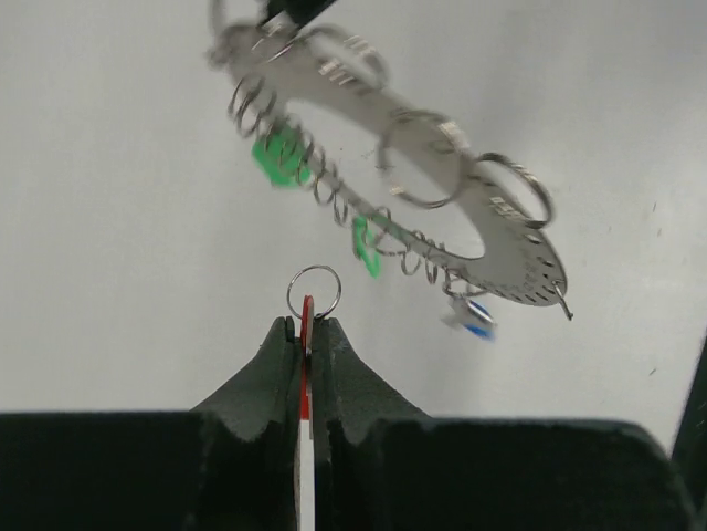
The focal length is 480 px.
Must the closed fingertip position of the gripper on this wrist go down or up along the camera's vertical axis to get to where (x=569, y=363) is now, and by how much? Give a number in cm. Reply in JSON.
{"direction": "down", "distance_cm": 4.7}

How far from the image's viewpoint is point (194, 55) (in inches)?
16.26

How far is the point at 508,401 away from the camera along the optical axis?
34.5cm

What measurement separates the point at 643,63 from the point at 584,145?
63mm

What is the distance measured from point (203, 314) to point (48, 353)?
178 mm

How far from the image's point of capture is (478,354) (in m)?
0.35

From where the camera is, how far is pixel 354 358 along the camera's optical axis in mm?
104

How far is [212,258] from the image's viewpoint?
40.3 cm

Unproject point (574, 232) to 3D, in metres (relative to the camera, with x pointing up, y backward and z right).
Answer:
(0.022, -0.338, 0.151)

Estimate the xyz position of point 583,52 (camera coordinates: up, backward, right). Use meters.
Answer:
(0.146, -0.340, 0.158)

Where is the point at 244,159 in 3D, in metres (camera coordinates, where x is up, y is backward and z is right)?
(0.089, -0.399, -0.092)

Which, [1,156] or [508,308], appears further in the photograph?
[1,156]

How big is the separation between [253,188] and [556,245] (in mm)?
235

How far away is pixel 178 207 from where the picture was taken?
413mm

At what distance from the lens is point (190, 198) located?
0.41 m

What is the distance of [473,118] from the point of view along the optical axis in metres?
0.36

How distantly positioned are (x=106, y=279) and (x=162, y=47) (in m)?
0.22

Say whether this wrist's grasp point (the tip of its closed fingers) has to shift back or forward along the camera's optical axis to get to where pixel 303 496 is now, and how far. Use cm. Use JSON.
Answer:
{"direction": "back", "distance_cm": 5.4}

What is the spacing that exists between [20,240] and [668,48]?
0.57 meters

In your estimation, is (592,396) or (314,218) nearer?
(592,396)

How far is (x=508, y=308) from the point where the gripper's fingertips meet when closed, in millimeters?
231

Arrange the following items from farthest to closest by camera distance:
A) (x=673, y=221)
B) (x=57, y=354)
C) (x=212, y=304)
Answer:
(x=57, y=354), (x=212, y=304), (x=673, y=221)

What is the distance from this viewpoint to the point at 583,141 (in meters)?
0.34

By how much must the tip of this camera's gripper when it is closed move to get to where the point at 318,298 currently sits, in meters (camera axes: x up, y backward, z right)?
(-0.006, -0.231, -0.016)

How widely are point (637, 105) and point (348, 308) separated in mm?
242

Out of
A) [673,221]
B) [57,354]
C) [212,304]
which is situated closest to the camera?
[673,221]
